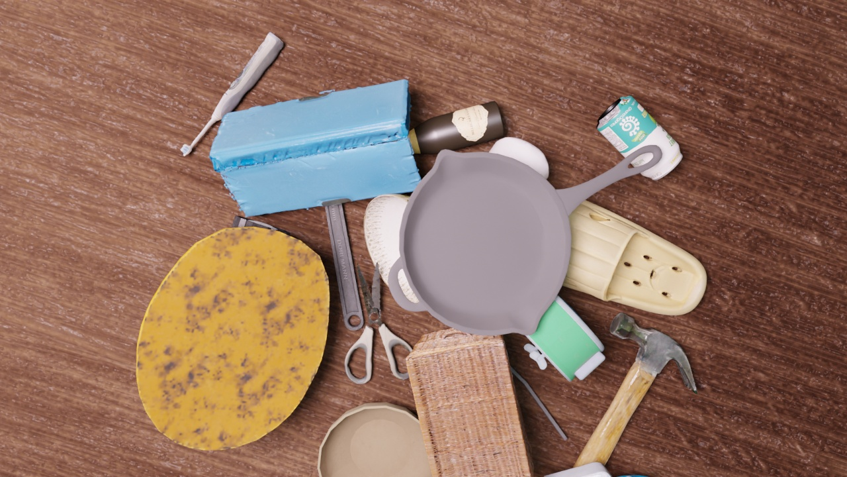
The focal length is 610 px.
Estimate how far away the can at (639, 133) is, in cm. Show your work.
Edges: (608, 107), (672, 170)
Actual span across the line of sight ≈ 11.0 cm
Span in the image = √((672 − 608)² + (170 − 107)²) = 90 px
Depth = focal length × actual span ÷ span in the image = 610 × 11.0 ÷ 90 = 74.6 cm
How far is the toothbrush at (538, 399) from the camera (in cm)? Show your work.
Edges: (510, 366), (567, 439)
Actual span across the line of sight ≈ 12.1 cm
Span in the image = √((567 − 510)² + (439 − 366)²) = 93 px
Depth = focal length × actual span ÷ span in the image = 610 × 12.1 ÷ 93 = 79.4 cm
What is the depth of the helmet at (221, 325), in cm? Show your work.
Edges: (235, 226), (235, 448)
Actual span across the line of sight ≈ 26.1 cm
Span in the image = 448 − 226 = 222 px
Depth = focal length × actual span ÷ span in the image = 610 × 26.1 ÷ 222 = 71.7 cm
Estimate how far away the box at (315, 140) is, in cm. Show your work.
Edges: (212, 165), (408, 134)
Actual span across the line of sight ≈ 23.7 cm
Span in the image = √((408 − 212)² + (165 − 134)²) = 198 px
Depth = focal length × actual span ÷ span in the image = 610 × 23.7 ÷ 198 = 73.0 cm
